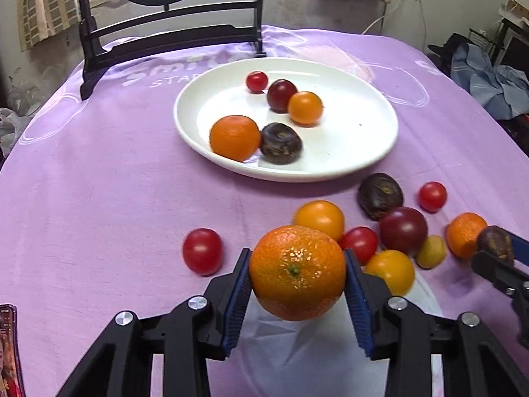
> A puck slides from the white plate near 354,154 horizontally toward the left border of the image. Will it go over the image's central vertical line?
yes
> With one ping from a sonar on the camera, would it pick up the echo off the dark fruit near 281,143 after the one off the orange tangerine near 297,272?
yes
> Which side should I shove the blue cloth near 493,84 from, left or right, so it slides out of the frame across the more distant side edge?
right
